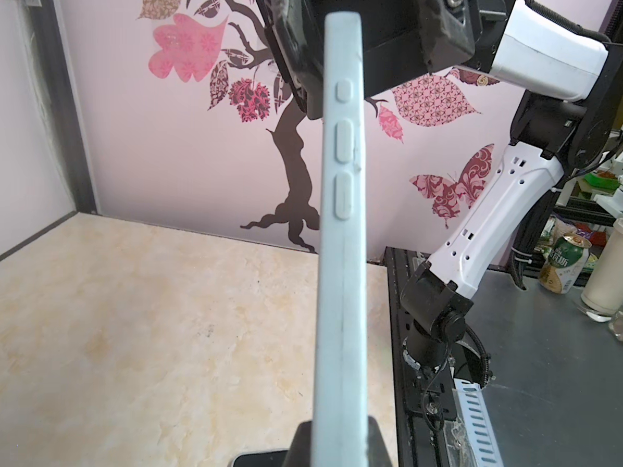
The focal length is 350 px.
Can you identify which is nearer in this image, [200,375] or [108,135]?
[200,375]

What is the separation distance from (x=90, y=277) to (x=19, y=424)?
26.8cm

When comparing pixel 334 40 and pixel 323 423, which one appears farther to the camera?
pixel 334 40

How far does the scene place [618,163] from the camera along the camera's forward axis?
105.6cm

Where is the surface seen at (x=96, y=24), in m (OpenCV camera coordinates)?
(-0.416, -0.378, 0.714)

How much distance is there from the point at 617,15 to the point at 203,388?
0.843 meters

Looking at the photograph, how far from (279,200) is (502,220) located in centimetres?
50.5

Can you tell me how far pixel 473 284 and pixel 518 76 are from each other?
0.237 meters

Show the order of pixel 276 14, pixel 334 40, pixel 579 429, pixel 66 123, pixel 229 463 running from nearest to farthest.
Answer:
pixel 334 40
pixel 276 14
pixel 229 463
pixel 579 429
pixel 66 123

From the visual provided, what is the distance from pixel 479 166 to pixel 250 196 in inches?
19.85

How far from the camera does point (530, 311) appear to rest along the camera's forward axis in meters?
0.667

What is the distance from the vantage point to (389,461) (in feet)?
0.260

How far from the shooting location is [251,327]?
0.573m

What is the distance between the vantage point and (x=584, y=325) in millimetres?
646

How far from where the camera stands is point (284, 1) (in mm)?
115

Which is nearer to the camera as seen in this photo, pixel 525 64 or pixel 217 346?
pixel 525 64

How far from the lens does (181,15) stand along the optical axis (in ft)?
2.231

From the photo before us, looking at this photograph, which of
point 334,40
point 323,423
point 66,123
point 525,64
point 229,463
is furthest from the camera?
point 66,123

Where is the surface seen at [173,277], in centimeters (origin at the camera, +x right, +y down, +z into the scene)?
(-25.4, 7.7, 66.4)

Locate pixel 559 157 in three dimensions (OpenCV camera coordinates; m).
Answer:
(0.293, -0.083, 0.396)

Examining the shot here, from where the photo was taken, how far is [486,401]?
487mm

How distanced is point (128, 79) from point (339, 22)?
2.592 feet

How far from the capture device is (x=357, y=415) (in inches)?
2.45
